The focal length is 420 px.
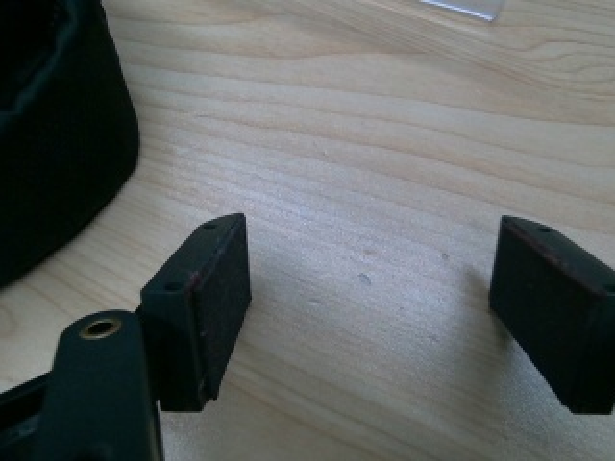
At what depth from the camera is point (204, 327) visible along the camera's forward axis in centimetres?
6.9

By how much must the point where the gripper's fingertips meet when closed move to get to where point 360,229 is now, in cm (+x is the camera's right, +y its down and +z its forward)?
(-0.2, -0.7, 0.6)

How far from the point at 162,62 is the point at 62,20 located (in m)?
0.05

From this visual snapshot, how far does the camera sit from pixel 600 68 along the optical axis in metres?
0.14

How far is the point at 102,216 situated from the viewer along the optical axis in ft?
0.41

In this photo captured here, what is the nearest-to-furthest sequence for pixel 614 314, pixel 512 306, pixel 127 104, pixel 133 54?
pixel 614 314, pixel 512 306, pixel 127 104, pixel 133 54

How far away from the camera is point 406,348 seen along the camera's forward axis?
0.10m

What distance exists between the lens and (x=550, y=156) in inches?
4.94

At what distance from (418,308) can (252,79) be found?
0.312 feet

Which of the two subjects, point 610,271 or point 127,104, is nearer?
point 610,271

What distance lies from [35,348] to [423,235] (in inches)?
4.10

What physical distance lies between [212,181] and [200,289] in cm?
6.6

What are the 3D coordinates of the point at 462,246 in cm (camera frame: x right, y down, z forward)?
(4.3, 0.5, 11.3)

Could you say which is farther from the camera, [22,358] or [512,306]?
[22,358]

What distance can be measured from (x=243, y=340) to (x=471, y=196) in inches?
2.99

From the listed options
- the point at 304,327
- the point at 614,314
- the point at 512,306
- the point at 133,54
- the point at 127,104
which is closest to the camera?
the point at 614,314

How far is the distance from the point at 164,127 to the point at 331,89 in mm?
57

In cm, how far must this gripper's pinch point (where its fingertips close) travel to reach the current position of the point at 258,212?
3.5

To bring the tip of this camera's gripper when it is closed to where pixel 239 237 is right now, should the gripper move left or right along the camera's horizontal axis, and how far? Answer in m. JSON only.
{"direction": "left", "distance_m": 0.031}

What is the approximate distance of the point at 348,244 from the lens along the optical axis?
11.5cm

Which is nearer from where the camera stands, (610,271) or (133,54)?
(610,271)

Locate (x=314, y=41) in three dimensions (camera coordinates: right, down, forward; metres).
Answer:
(0.003, -0.069, 0.153)

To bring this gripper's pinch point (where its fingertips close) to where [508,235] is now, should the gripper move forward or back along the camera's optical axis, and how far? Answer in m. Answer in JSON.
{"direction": "back", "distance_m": 0.027}

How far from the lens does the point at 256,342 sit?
0.343 feet

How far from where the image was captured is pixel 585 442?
0.292 ft

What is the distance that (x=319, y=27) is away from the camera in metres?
0.16

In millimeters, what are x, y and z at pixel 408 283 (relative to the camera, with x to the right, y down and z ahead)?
(27, 14, 109)
